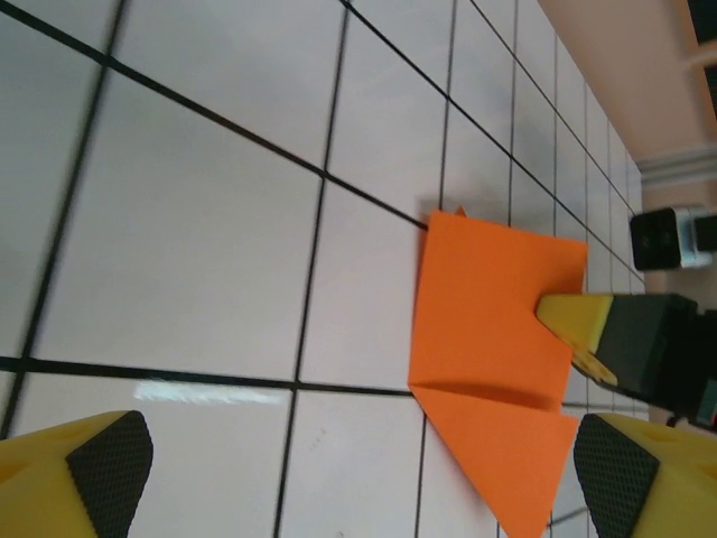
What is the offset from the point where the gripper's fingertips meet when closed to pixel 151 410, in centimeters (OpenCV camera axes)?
(-7.1, 1.3, 5.5)

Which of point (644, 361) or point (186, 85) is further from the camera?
point (644, 361)

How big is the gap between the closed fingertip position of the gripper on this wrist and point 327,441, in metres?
0.12

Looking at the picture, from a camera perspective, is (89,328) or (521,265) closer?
(89,328)

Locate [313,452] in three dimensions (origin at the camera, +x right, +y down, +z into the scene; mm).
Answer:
(-19, 81, 198)

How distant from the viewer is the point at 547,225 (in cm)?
42.4

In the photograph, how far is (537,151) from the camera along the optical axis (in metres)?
0.42

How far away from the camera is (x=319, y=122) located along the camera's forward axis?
0.708ft

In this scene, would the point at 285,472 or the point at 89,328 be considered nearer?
the point at 89,328

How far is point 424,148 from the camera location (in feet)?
0.92

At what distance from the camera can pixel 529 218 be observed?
39.4 cm

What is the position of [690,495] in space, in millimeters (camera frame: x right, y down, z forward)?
(48, 32, 63)

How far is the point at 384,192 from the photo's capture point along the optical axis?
9.76 inches

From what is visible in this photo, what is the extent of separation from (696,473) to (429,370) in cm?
19.4

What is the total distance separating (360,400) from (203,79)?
161mm

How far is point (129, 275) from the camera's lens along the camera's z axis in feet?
0.48

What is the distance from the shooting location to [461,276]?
268 mm

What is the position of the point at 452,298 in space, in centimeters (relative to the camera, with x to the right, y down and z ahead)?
(5.7, 1.6, 26.6)

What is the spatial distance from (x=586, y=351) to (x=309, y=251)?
0.17 metres

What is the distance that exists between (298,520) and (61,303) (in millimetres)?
130

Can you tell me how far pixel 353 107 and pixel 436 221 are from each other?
0.271ft

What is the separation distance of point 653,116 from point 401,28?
55.0 centimetres

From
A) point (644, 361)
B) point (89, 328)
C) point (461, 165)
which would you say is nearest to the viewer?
point (89, 328)

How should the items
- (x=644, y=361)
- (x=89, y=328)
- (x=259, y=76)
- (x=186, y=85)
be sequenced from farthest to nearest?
(x=644, y=361), (x=259, y=76), (x=186, y=85), (x=89, y=328)

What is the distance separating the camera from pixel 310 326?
0.20 meters

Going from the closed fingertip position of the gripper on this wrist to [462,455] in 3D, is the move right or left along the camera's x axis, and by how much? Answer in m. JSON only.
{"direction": "right", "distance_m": 0.061}

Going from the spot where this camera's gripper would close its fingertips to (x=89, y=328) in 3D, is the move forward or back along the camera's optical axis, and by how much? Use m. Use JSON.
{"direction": "forward", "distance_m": 0.043}
